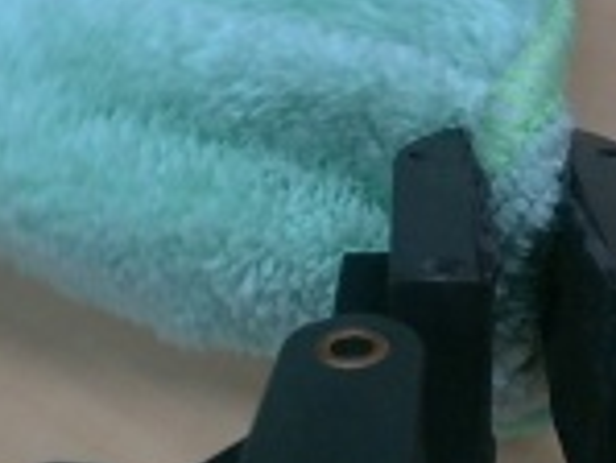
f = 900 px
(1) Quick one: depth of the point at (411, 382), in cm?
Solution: ~6.6 cm
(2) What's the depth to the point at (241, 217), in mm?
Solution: ~130 mm
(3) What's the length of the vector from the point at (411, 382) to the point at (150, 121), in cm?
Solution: ~9.5 cm
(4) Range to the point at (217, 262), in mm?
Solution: ~127 mm
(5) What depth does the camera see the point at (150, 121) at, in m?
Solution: ~0.151 m
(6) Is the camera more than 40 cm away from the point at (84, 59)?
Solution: nope
